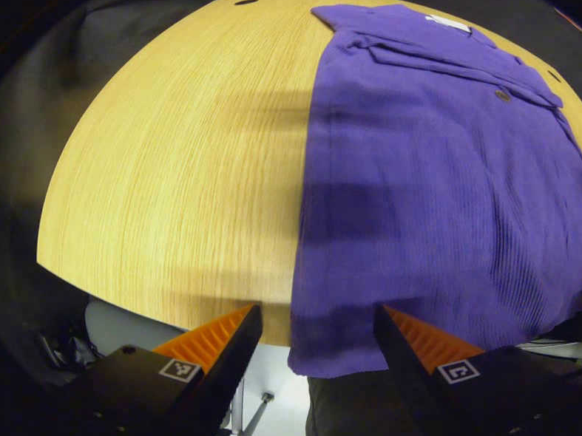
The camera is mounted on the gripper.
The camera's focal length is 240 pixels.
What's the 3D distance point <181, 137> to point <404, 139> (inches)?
7.2 in
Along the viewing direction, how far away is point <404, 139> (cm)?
15.4 cm
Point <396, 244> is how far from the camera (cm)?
13.4 cm
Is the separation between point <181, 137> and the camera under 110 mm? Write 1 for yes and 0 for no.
0
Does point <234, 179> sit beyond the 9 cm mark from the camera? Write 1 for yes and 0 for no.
1
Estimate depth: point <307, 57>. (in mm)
196 mm
